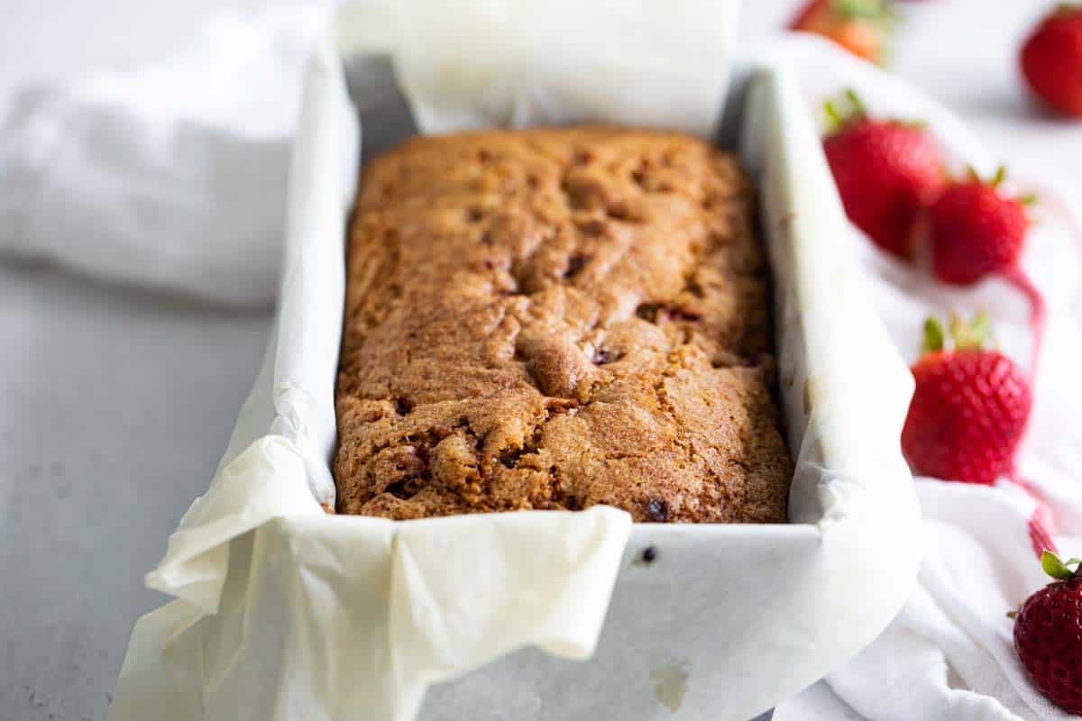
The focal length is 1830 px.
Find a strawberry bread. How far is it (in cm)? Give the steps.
Position in the image: (557, 332)
Endpoints: (346, 303), (772, 361)
Size in the image = √((772 − 346)² + (361 − 303)²) = 430 px
Physical size ≈ 11.0 cm
Depth = focal length × physical size / size in the image = 1830 × 11.0 / 430 = 46.8 cm
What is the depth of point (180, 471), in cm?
51.7
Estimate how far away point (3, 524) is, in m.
0.500
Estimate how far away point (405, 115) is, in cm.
56.9
